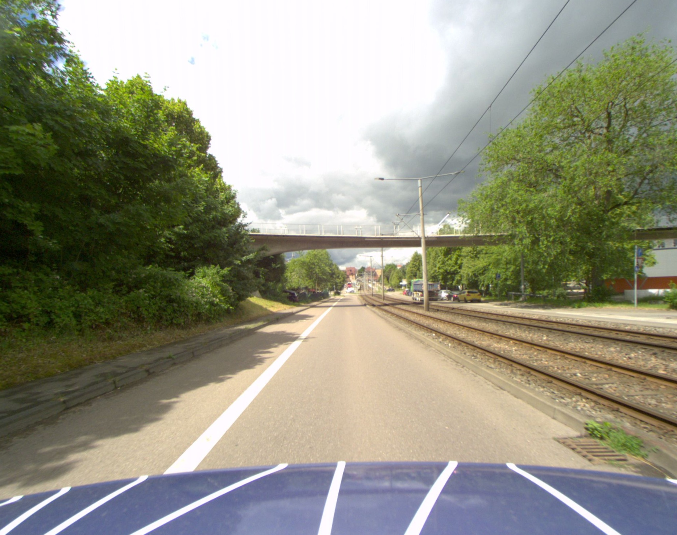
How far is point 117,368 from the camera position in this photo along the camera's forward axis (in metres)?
7.30

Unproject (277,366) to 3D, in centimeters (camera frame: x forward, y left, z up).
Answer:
(767, 145, -235)

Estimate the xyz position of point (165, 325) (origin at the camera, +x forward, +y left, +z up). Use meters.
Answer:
(11.33, 5.98, -2.02)

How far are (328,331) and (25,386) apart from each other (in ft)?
32.9

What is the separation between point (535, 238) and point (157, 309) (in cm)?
2821

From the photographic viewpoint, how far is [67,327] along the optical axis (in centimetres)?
754

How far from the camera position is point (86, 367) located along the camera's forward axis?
7.10m

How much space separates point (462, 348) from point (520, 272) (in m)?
30.4

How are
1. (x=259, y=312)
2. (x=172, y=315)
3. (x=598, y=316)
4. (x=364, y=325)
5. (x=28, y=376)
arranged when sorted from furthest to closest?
(x=259, y=312), (x=598, y=316), (x=364, y=325), (x=172, y=315), (x=28, y=376)

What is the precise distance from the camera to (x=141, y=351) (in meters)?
8.99

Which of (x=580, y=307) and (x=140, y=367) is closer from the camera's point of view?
(x=140, y=367)

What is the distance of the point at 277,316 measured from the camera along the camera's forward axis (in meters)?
22.5

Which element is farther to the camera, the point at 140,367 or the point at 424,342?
the point at 424,342

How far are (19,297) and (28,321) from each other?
2.77 ft

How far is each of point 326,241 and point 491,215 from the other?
17.0 meters

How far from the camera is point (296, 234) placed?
3523 cm

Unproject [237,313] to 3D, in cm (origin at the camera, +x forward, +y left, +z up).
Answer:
(1922, 591, -272)

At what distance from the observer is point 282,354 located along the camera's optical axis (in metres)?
9.27

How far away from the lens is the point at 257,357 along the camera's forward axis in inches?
347

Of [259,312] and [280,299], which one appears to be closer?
[259,312]

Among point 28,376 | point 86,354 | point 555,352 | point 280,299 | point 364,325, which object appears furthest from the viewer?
point 280,299

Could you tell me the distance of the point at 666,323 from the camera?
13.9m

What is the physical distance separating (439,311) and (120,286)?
66.5 feet
